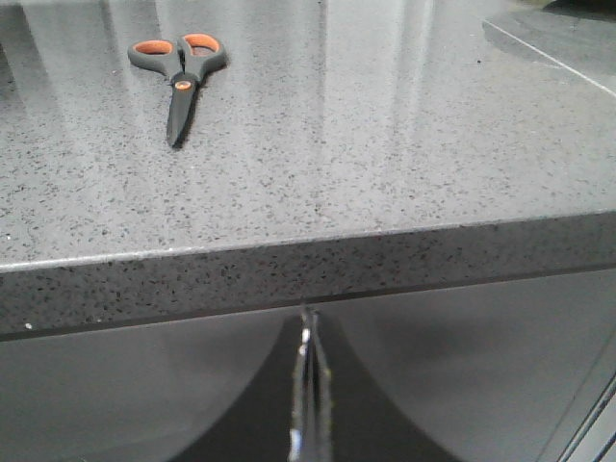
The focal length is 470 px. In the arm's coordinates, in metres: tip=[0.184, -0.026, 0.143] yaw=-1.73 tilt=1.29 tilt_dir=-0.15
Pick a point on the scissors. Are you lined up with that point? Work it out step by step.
Scissors: pixel (177, 73)
Where the gripper would land if lowered straight down: (319, 438)
Offset right in the picture ≈ -0.097 m
Offset up in the picture ≈ 0.280 m
Picture right, in the arm's axes = (cos(yaw), sin(yaw)) = (cos(-1.73), sin(-1.73)) = (-0.159, -0.987)
Picture up, in the arm's axes = (-sin(yaw), cos(yaw)) = (0.987, -0.159)
Move = offset right × picture right + offset up × picture up = -0.097 × (-0.159, -0.987) + 0.280 × (0.987, -0.159) = (0.292, 0.051) m
Target = tip + move = (0.184, -0.026) + (0.292, 0.051) = (0.476, 0.025) m
Length of the move = √(0.292² + 0.051²) = 0.296 m
Lined up (within 0.02 m)? 0.296 ≥ 0.02, so no
